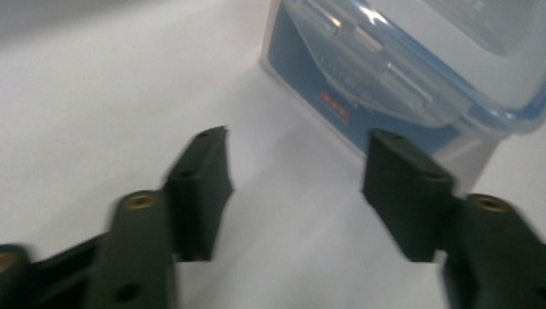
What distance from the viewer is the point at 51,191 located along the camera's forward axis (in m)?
0.120

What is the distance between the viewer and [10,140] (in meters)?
0.126

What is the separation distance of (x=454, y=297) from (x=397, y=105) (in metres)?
0.082

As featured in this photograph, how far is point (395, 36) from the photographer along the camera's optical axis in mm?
110

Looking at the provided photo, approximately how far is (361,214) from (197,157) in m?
0.093

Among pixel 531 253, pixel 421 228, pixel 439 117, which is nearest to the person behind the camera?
pixel 531 253

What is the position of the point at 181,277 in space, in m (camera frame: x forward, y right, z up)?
(0.115, -0.035, -0.048)

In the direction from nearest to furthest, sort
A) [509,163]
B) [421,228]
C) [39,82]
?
[421,228] < [39,82] < [509,163]

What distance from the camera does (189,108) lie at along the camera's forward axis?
0.153 metres

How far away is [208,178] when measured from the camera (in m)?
0.082

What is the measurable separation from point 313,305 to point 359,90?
95 millimetres

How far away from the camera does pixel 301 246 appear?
0.131 m

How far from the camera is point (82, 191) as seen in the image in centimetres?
12.3

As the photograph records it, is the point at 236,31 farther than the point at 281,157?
Yes

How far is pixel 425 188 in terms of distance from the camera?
0.244 feet

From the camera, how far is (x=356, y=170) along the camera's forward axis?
6.20 inches

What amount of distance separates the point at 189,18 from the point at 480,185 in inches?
7.86

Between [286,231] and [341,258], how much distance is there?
28mm

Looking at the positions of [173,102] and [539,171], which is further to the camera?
[539,171]

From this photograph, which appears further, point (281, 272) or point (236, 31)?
point (236, 31)

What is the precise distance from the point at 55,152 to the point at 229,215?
79mm

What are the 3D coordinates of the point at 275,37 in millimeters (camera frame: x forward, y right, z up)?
(155, 1, 60)

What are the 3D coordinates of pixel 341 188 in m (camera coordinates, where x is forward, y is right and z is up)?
(0.150, 0.034, -0.017)
